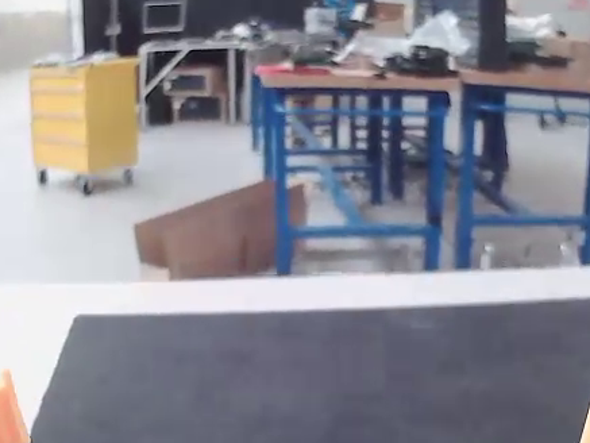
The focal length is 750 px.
Tell me how far into the scene pixel (x=177, y=201) sits, measured from the camera. -> roughly 4.09 m
Where along the depth axis is pixel (x=107, y=84), counting from the camera? -> roughly 4.26 m
Can you tell how far pixel (x=216, y=274) is from the camera? -> roughly 2.92 m
Next: depth of pixel (x=376, y=85) minus depth of pixel (x=439, y=355). -> roughly 1.89 m
For this image, is pixel (x=277, y=72) less than 5 m away from the camera? Yes or no? -> yes
Range to pixel (x=261, y=270)? -> roughly 3.16 m
